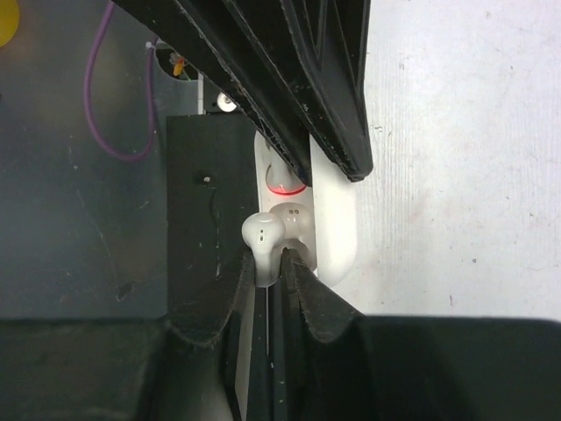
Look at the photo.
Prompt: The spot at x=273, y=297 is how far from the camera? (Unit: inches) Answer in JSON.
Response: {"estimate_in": 19.6}

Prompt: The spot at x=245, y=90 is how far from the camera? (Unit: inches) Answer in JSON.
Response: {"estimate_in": 4.3}

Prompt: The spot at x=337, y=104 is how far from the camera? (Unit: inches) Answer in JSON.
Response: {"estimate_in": 4.3}

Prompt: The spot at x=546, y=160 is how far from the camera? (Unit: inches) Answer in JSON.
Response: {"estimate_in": 18.1}

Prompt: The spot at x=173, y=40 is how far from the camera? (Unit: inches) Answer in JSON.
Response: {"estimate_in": 4.1}

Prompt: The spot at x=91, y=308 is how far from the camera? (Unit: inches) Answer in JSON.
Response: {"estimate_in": 20.7}

